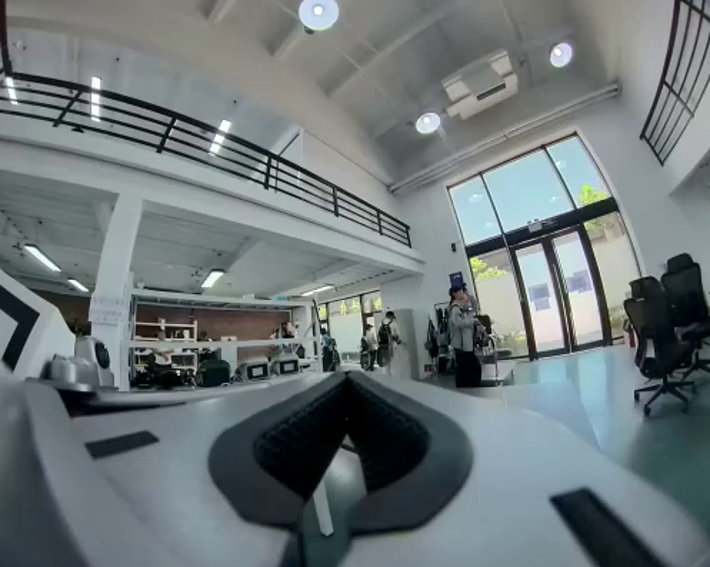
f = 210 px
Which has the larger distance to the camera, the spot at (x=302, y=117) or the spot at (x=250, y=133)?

spot at (x=250, y=133)

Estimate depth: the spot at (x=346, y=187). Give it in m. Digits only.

4.13

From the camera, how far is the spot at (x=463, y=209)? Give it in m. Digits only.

4.87

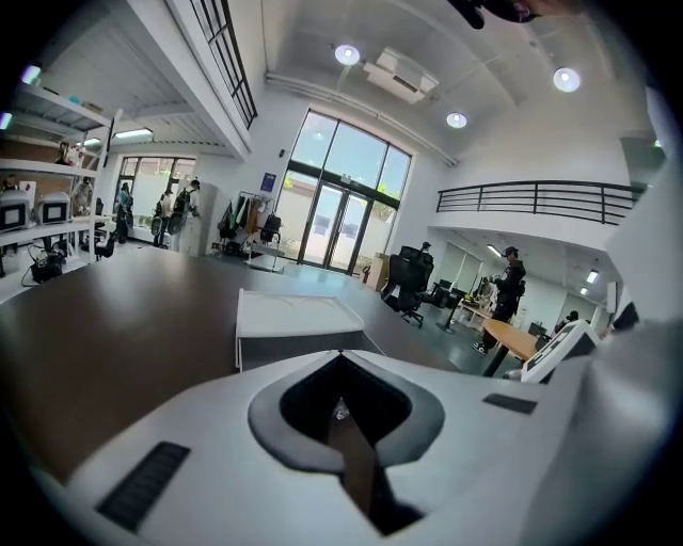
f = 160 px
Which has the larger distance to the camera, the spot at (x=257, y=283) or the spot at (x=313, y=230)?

spot at (x=313, y=230)

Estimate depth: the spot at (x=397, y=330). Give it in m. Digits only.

0.54

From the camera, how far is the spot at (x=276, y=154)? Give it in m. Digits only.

3.34

